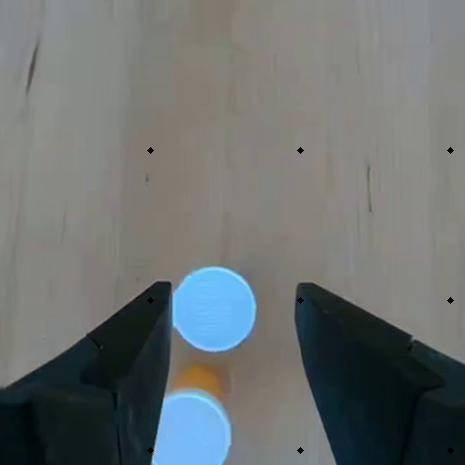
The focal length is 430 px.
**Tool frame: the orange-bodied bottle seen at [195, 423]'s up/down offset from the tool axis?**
Shift 0.040 m down to line up.

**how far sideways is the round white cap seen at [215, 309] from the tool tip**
For the round white cap seen at [215, 309]: 0.004 m to the left.

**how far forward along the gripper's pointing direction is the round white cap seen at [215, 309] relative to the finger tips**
That'd be 0.016 m.

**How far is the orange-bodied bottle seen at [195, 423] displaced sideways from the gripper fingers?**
Probably 0.010 m to the left.

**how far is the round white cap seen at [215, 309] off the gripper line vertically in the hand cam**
Move 0.011 m down.

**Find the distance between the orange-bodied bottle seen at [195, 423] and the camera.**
Maybe 0.125 m.

